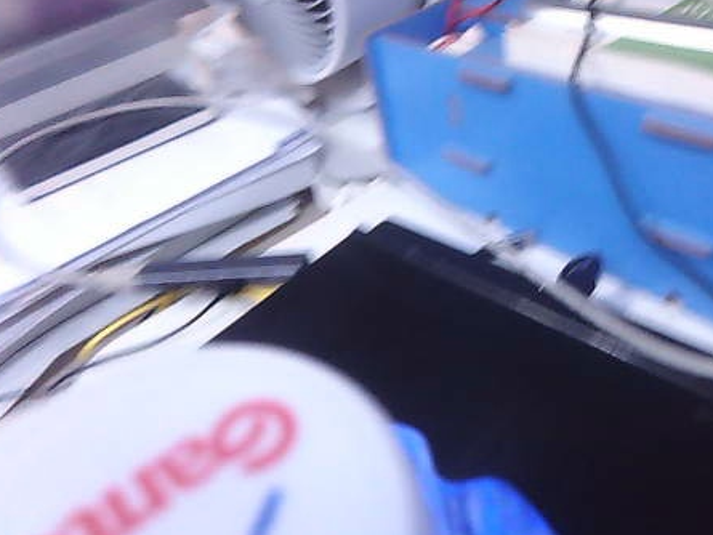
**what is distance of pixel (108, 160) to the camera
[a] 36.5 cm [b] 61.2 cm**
[b]

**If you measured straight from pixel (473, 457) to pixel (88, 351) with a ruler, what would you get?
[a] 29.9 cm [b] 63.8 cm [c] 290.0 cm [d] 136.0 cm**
[a]

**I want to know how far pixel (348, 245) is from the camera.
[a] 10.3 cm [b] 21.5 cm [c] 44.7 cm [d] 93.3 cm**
[c]

